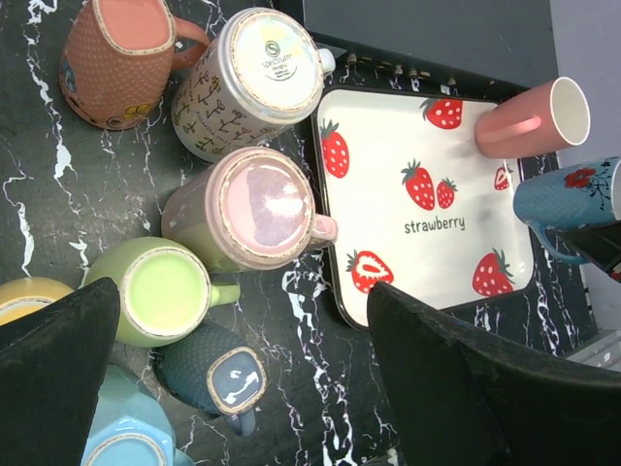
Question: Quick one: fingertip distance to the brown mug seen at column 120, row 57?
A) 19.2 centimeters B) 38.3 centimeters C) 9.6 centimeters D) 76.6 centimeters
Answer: A)

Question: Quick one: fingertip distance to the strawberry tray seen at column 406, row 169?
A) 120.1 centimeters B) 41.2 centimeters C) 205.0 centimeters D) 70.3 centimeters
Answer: B)

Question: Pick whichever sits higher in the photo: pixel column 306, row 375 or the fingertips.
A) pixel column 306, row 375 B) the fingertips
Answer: B)

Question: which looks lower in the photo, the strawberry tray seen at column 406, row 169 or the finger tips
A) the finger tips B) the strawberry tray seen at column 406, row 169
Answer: A)

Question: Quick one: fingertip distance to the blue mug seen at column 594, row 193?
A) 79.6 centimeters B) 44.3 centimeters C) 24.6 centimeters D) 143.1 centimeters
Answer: B)

